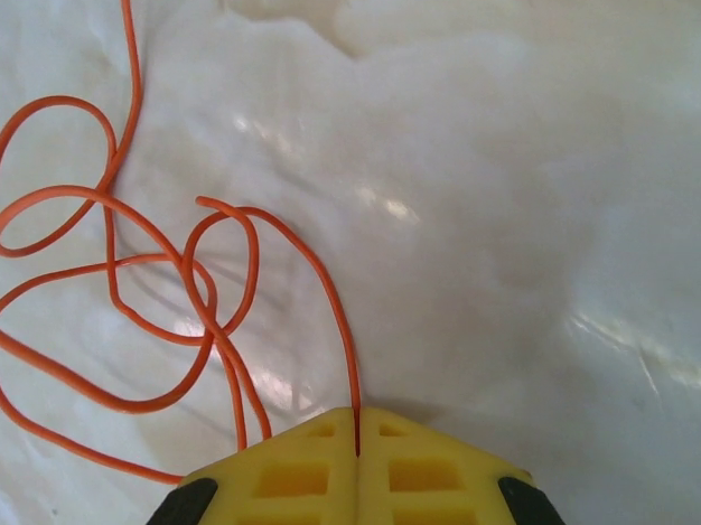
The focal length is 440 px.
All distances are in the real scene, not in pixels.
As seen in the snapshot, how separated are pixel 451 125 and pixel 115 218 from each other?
0.09 m

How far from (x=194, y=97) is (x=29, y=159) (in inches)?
2.11

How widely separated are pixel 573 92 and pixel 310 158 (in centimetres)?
5.3

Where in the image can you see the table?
(531, 194)

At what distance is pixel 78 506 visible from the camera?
4.72 inches

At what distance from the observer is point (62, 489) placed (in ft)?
0.40

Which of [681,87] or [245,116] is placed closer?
[681,87]

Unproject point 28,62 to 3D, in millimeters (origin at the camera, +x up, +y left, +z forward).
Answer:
(53, 86, 117)

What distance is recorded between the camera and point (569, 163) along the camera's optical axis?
0.08m

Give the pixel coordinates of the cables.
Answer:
[344, 326]

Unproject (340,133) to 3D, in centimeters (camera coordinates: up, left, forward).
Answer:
(2.7, 0.2, 9.4)

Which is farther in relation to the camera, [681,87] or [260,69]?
[260,69]

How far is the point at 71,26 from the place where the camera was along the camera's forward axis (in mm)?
112

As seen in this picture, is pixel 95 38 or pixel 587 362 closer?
pixel 587 362

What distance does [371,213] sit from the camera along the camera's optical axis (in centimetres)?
9.3

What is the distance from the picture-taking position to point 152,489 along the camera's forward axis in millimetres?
113

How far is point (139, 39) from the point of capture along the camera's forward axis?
0.350ft

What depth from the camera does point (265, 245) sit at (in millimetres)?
100

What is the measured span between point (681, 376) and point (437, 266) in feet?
0.16
